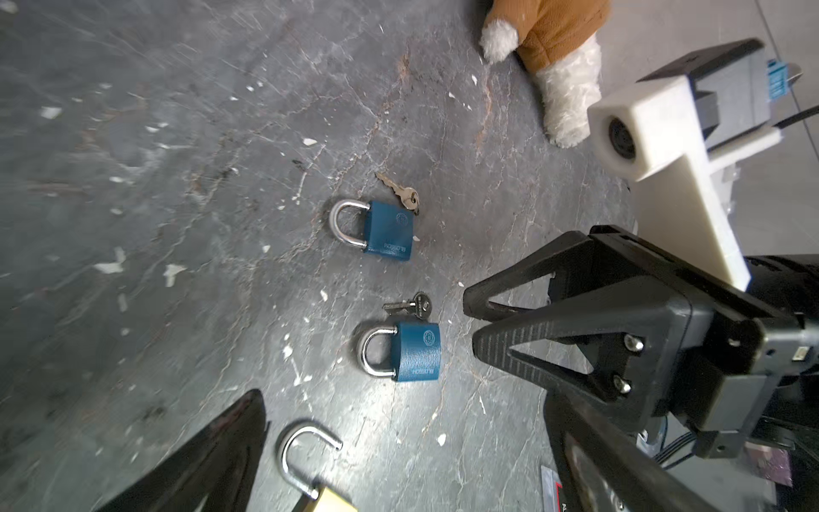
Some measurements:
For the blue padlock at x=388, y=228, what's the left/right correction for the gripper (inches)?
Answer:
left 0.5 in
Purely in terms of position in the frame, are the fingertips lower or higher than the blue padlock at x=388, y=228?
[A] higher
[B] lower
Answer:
[B] lower
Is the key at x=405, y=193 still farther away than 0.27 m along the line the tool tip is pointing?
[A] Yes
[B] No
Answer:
[B] No
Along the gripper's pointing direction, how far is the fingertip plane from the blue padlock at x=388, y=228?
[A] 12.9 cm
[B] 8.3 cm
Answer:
[A] 12.9 cm
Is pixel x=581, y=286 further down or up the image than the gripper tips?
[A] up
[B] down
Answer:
[A] up
